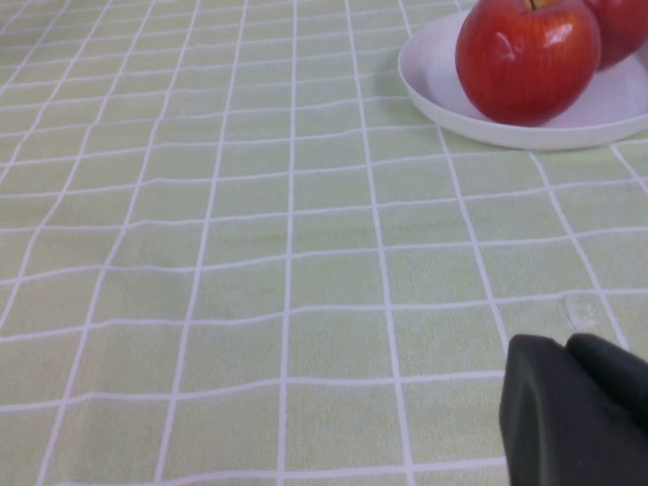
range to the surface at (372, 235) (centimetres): 31.8
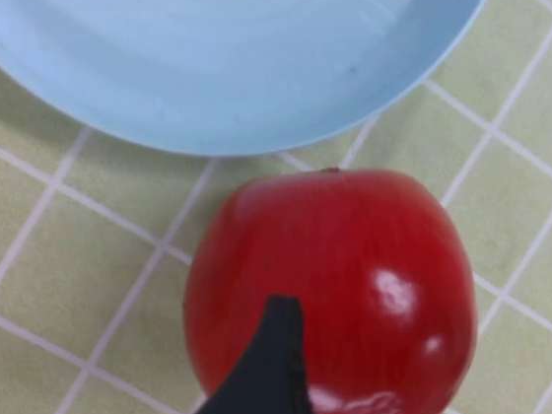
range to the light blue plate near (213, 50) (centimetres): 19.1
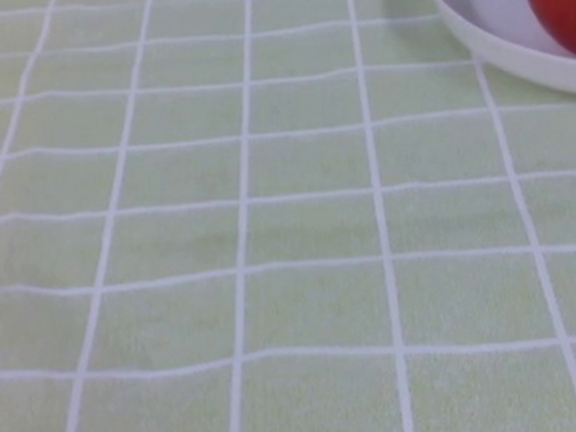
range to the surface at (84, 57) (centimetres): 42.8
